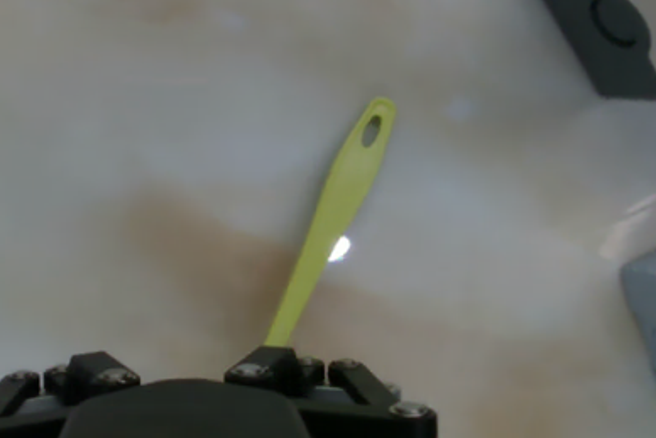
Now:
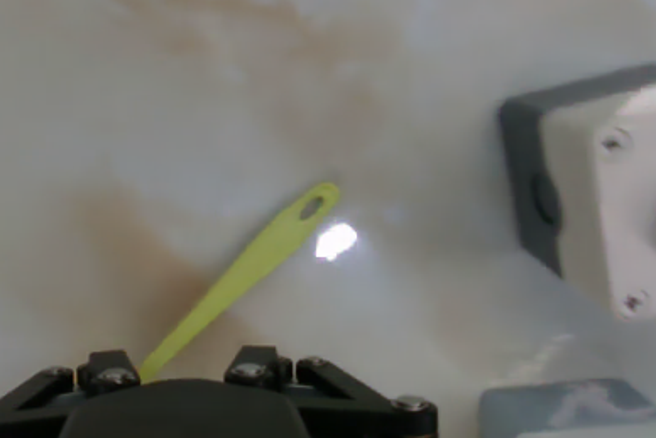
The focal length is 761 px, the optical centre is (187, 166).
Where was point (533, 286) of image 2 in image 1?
[626, 130]
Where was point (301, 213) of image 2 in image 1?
[363, 141]
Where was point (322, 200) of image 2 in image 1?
[379, 119]
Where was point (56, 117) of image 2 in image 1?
[66, 136]
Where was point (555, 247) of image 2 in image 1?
[650, 67]
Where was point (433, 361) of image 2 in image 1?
[557, 249]
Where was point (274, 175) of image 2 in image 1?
[317, 112]
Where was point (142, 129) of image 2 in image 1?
[161, 115]
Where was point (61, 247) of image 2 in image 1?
[121, 276]
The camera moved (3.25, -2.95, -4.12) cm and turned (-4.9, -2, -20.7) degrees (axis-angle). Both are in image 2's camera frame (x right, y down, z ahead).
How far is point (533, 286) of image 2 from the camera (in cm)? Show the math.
Same point in image 1: (626, 130)
Lens distortion: small
Corrected for the turn = (626, 130) rotated by (4.9, 2, 20.7) degrees = (657, 230)
Shift in x = 657 − 533 = 124 px
Pixels from centre = 657 − 187 = 470 px
Depth = (focal length × move right − pixels from centre × move ahead) ÷ shift = (761 × 3.25 − 470 × (-4.12)) ÷ 124 = (2473.25 − (-1936.4)) ÷ 124 = 4409.65 ÷ 124 = 35.6 cm
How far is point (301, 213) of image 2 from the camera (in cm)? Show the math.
Same point in image 1: (363, 141)
Lens distortion: small
Corrected for the turn = (363, 141) rotated by (4.9, 2, 20.7) degrees = (400, 146)
Shift in x = 400 − 301 = 99 px
Pixels from centre = 400 − 187 = 213 px
Depth = (focal length × move right − pixels from centre × move ahead) ÷ shift = (761 × 3.25 − 213 × (-4.12)) ÷ 99 = (2473.25 − (-877.56)) ÷ 99 = 3350.81 ÷ 99 = 33.8 cm
